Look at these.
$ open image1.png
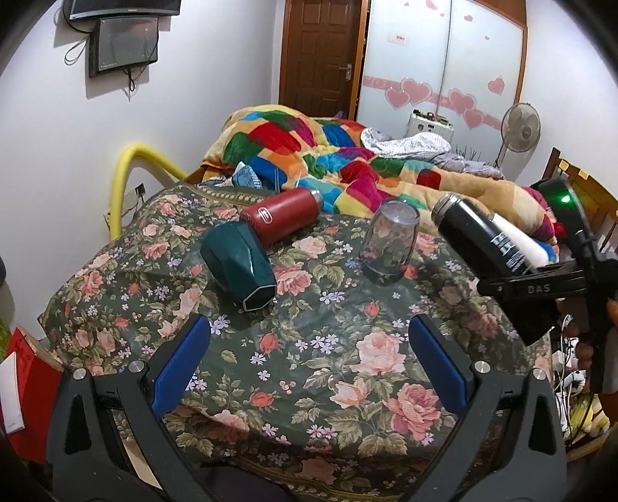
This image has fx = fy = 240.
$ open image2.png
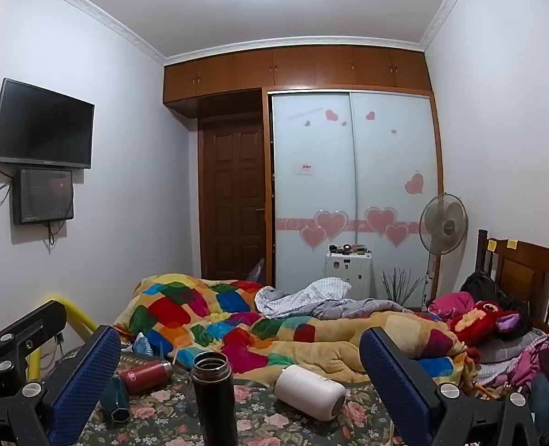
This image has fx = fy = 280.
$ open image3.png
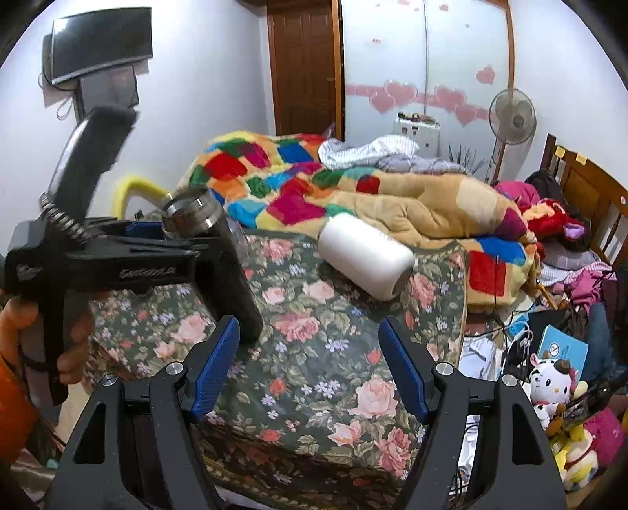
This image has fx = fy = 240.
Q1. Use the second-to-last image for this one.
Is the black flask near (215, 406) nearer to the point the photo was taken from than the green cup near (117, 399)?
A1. Yep.

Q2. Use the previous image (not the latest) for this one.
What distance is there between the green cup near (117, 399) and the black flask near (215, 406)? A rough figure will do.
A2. 10 in.

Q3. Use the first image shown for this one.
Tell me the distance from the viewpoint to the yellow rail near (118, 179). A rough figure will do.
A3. 34 in.

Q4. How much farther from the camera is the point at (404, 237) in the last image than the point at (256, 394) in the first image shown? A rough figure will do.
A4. 16 in.

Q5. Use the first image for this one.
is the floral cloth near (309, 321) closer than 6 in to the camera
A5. Nope.

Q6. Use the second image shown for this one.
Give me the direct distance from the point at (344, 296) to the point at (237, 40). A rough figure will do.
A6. 94 in.

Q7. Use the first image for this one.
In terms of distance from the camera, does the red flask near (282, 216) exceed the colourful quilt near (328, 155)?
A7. Nope.

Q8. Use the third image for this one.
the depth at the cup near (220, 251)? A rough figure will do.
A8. 8 in.

